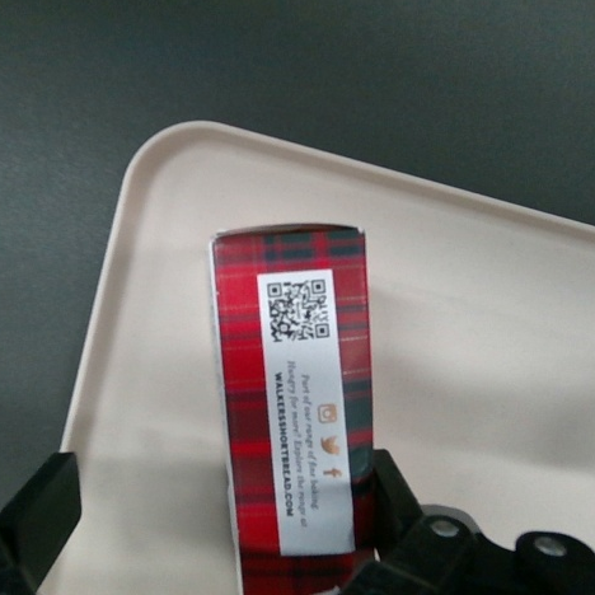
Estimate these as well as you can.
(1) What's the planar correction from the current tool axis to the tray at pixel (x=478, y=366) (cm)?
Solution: right 12.2; up 0.5
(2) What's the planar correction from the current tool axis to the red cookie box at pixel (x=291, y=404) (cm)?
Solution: right 2.2; up 3.0
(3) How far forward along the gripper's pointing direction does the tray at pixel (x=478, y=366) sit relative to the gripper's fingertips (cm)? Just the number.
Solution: 7.7
